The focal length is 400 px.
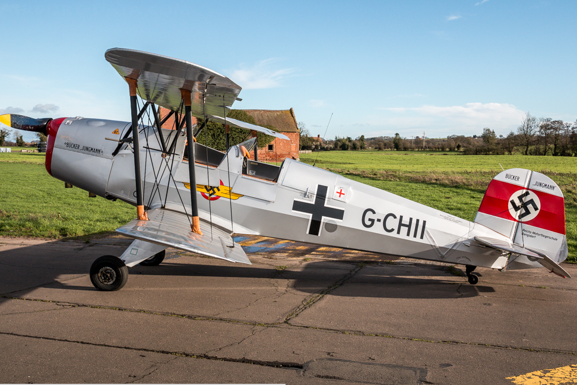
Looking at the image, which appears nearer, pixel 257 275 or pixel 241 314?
pixel 241 314

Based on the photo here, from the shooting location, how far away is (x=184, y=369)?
371 centimetres

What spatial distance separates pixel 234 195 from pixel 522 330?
434 centimetres

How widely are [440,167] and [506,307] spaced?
122 ft

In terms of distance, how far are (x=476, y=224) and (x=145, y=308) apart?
199 inches

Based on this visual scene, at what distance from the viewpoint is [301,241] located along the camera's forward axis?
6.56m

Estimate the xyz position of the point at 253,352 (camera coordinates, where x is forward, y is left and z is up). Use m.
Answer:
(4.07, 0.36, -1.61)

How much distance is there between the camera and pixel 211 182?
6596 millimetres

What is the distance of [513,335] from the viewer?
4.63 m

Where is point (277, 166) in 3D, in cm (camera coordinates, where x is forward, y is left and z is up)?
(686, 19, 45)

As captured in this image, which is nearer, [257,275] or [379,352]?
[379,352]

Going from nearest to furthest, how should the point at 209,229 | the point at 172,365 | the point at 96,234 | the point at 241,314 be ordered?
the point at 172,365
the point at 241,314
the point at 209,229
the point at 96,234

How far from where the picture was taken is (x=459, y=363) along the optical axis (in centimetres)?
396

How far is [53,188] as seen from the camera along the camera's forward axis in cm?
2060

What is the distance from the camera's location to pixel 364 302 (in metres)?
5.68

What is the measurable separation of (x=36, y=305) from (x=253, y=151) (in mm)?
4776

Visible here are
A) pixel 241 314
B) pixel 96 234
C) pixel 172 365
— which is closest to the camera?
pixel 172 365

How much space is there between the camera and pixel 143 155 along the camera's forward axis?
22.1 ft

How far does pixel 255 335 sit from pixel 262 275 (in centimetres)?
246

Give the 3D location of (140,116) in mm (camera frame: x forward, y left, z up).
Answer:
(6296, 2319, 1194)

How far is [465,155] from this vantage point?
210 ft

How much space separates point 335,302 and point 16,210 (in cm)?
1190

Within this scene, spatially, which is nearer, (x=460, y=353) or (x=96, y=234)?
(x=460, y=353)
